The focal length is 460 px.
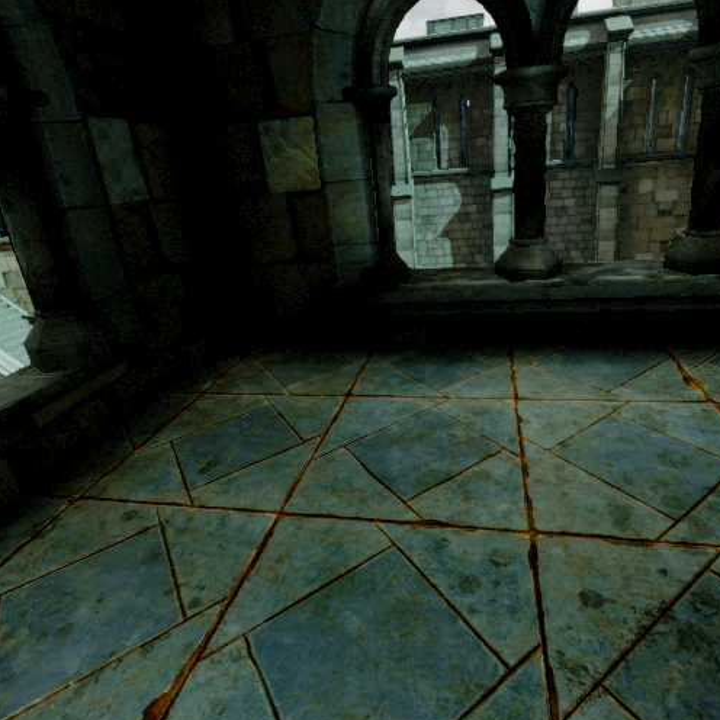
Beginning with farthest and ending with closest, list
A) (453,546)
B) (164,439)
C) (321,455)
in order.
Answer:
(164,439), (321,455), (453,546)

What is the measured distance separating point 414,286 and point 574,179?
52.9ft

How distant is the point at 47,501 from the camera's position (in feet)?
6.54

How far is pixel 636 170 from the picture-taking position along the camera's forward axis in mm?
15199

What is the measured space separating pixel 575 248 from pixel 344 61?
16503mm

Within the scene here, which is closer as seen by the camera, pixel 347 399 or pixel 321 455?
pixel 321 455

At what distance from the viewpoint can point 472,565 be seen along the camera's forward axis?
4.69 feet

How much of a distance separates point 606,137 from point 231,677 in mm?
18131

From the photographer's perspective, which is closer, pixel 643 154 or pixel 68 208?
pixel 68 208

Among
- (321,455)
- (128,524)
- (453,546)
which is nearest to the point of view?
(453,546)

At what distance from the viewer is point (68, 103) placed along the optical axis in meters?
2.11

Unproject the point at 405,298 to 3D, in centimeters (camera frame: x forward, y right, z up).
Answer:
(285, 29, 39)

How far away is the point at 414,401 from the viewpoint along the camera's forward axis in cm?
237

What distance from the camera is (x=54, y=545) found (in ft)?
5.77

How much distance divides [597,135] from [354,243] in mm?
16438

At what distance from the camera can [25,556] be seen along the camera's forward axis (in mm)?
1725

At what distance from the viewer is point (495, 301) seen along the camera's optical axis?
274cm

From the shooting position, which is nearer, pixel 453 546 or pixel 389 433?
pixel 453 546

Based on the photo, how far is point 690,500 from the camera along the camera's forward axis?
1.54 meters

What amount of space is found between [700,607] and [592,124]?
17.9 metres

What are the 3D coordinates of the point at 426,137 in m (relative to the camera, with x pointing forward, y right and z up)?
(16.54, 2.50, 8.34)

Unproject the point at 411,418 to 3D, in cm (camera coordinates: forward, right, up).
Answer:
(222, 25, -27)

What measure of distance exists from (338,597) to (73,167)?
2139 mm
